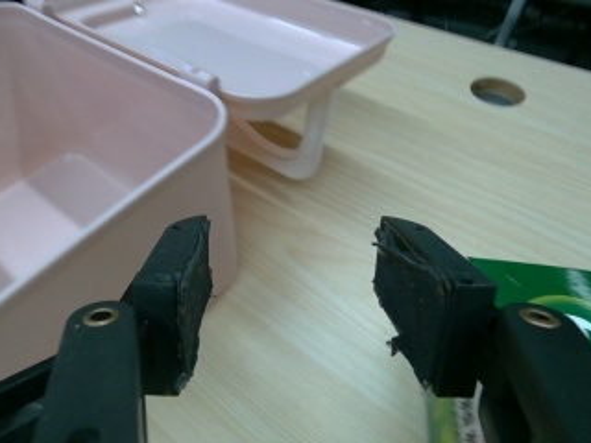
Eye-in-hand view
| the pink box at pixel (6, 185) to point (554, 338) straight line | 0.365 metres |
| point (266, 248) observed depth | 0.283 metres |
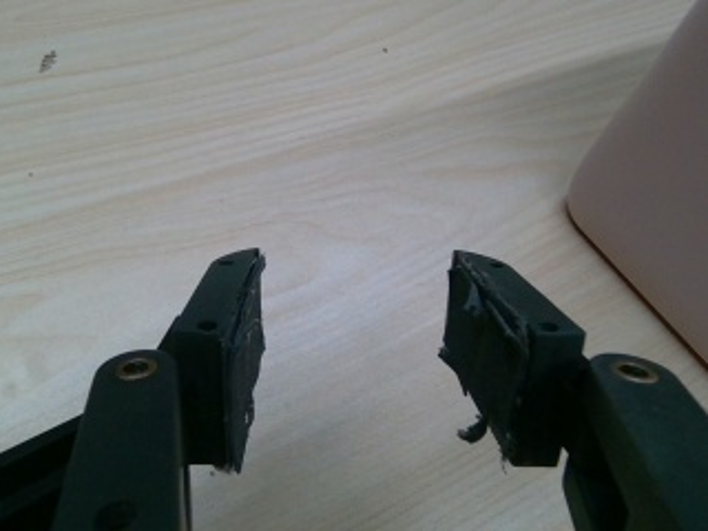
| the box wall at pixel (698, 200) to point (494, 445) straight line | 0.095 metres |
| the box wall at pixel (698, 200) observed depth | 0.150 metres |
